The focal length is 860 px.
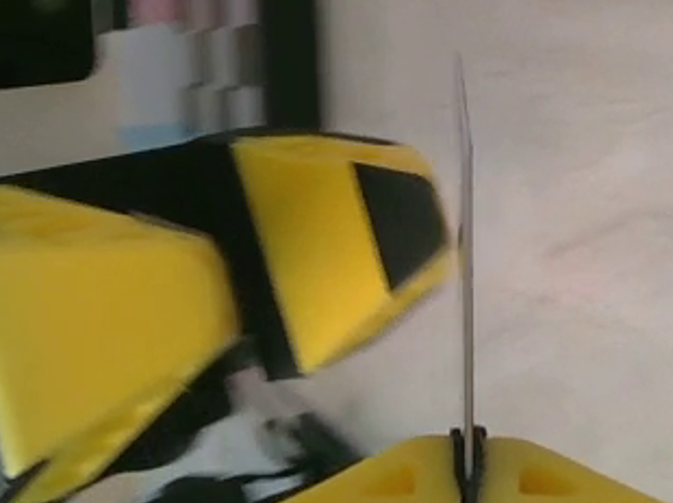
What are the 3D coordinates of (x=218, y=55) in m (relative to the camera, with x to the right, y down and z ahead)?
(-0.080, -0.135, 0.590)

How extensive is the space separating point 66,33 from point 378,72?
0.29 m

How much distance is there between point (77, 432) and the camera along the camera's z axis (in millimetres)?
132

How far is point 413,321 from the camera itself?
0.48 m

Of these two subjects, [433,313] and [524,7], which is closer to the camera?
[524,7]

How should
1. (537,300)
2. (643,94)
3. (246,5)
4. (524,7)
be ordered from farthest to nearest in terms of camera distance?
(246,5) > (537,300) > (524,7) > (643,94)

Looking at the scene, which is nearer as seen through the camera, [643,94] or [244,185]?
[244,185]

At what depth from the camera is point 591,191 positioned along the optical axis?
1.094 feet

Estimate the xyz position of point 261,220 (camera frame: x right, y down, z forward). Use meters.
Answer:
(-0.017, -0.008, 0.208)

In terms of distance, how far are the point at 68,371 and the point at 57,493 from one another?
0.04m

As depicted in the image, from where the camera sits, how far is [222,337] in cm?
13.2

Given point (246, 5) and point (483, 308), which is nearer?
point (483, 308)

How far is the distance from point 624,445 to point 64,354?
26.9 cm

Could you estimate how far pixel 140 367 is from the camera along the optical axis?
0.13 meters

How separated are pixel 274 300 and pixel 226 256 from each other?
1.9 cm

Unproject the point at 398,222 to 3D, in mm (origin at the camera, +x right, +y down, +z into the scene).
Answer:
(13, -6, 175)

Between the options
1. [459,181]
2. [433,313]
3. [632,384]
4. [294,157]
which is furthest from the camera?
[433,313]

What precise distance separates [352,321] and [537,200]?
197 millimetres

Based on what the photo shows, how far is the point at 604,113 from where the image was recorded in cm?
31.9

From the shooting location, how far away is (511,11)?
1.186 ft

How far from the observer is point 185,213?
21.8 centimetres

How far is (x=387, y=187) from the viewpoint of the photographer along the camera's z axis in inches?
6.91
